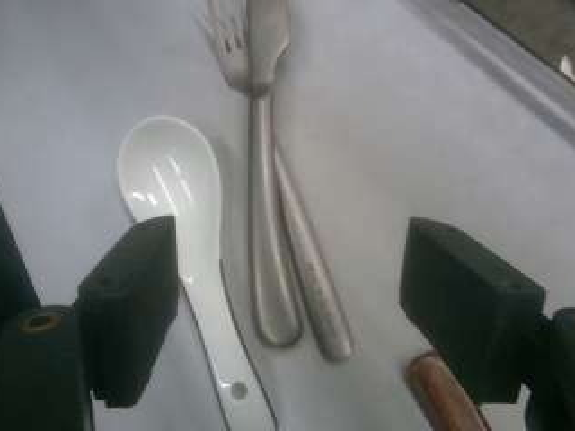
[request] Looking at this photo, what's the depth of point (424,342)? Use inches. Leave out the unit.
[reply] 6.1
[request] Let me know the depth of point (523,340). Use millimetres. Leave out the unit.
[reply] 72
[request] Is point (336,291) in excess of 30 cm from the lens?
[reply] No.
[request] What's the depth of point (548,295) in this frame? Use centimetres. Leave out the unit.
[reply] 16.0
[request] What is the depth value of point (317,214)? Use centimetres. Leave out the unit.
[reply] 17.3
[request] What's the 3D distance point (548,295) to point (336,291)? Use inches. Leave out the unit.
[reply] 3.2
